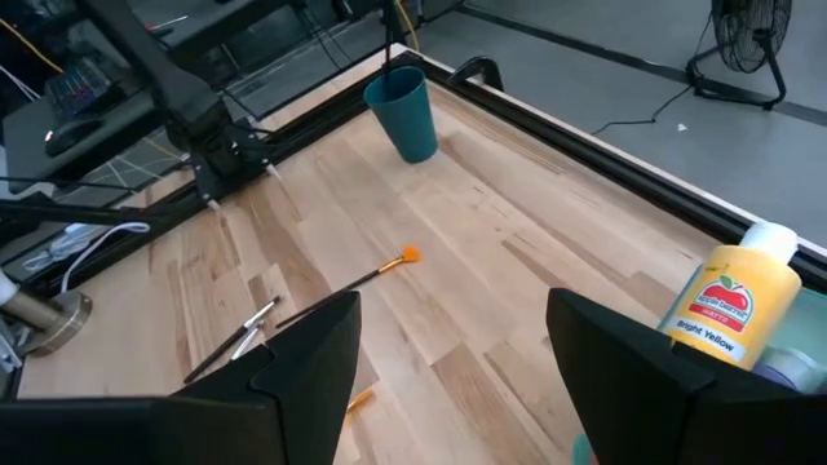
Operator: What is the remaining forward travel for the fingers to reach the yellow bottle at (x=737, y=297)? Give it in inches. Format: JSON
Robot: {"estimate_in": 5}
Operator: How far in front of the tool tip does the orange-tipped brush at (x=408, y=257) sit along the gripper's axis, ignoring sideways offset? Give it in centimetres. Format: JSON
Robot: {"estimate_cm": 34}
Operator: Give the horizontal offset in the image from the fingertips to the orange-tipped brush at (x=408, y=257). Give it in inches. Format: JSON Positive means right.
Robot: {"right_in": -1}
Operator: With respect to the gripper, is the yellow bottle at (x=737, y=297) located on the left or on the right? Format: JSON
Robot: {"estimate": "right"}
